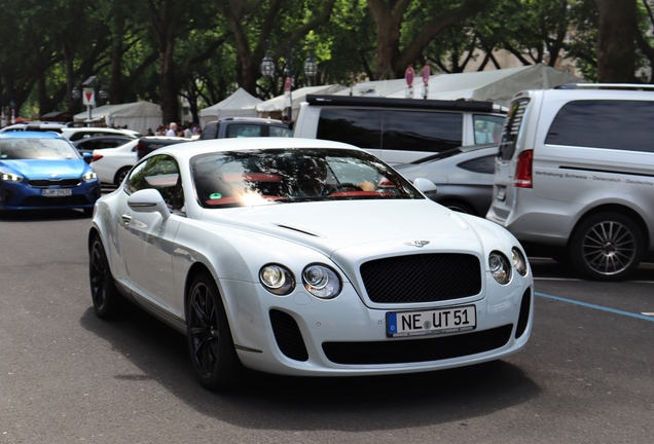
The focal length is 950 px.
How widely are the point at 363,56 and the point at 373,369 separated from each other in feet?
153

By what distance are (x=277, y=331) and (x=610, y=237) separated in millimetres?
5733

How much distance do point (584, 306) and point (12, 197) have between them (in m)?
11.1

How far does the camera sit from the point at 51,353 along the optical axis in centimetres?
612

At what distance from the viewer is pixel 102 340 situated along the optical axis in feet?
21.3

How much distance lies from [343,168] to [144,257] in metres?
1.42

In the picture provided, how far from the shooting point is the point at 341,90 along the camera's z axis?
31.6 meters

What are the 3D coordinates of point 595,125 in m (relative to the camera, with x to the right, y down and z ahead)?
(2.65, -0.95, 9.41)

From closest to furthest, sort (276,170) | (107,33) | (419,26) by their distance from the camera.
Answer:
(276,170)
(419,26)
(107,33)

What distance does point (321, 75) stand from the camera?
57781 millimetres

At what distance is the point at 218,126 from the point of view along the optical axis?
732 inches

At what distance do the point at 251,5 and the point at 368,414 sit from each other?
3414cm

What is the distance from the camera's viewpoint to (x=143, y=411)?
187 inches

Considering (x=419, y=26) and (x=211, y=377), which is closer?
(x=211, y=377)

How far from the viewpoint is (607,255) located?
9492mm

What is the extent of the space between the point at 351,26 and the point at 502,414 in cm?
4476

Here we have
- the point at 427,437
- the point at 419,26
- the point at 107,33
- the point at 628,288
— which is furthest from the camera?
the point at 107,33

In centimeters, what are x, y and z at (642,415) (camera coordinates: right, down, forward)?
(153, 94, 463)

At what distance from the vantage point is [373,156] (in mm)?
6621

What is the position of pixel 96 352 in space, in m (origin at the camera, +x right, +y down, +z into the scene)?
(-1.48, 0.84, 6.14)

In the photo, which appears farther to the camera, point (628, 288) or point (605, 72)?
point (605, 72)

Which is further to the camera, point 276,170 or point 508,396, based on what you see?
point 276,170

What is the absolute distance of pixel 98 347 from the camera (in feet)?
20.5
